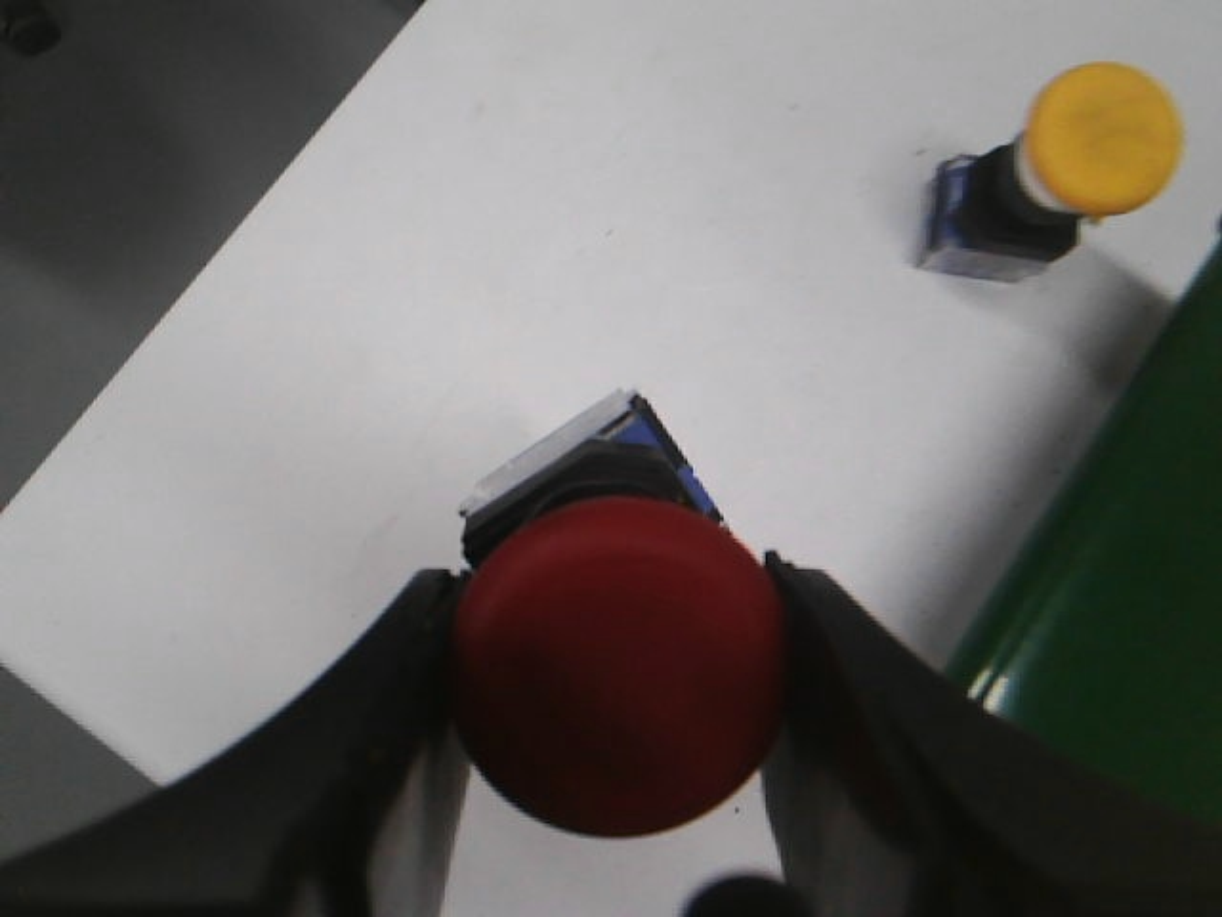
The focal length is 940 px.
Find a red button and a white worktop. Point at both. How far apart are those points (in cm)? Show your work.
Red button: at (621, 690), depth ≈ 10.2 cm
White worktop: at (478, 287), depth ≈ 29.3 cm
Gap in the image plane ≈ 8.3 cm
Depth gap = 29.3 - 10.2 = 19.1 cm
Total distance = √(gap in the image plane² + depth gap²) = √(8.3² + 19.1²) = 20.8 cm
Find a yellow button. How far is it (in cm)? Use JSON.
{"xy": [1070, 165], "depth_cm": 22.7}
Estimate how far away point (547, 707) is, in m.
0.103
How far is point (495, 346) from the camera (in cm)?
29.1
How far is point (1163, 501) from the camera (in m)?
0.223
